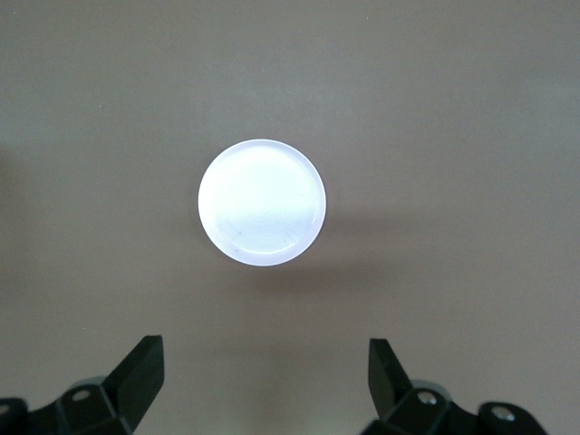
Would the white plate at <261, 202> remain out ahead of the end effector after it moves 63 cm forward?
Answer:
nope
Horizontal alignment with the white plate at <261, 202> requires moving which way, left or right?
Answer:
left
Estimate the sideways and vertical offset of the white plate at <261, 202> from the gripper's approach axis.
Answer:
left 3.1 cm / up 4.2 cm
